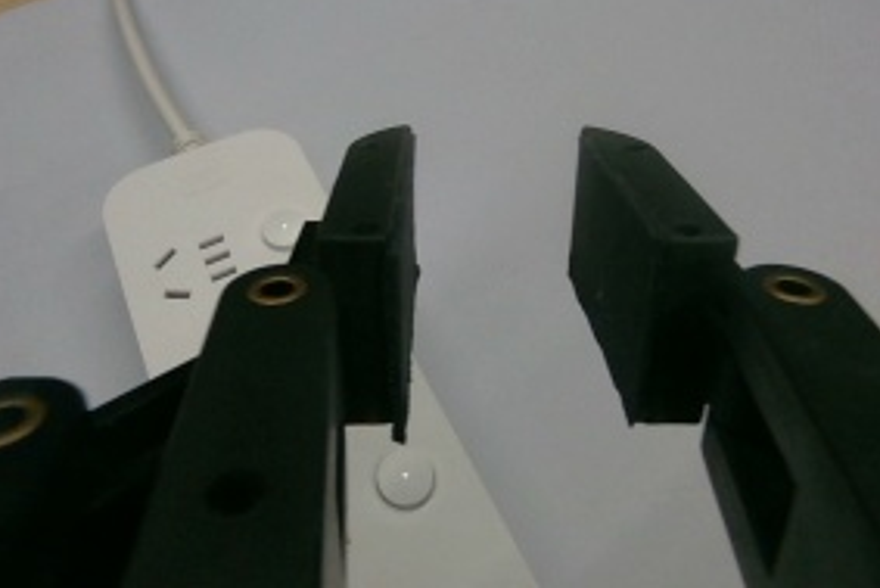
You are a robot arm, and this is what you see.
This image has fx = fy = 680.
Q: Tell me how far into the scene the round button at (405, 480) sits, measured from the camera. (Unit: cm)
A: 16.4
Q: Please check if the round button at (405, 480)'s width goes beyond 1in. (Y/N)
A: N
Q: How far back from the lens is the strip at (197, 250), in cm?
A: 20.4
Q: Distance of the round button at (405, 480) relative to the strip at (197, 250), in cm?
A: 9.4
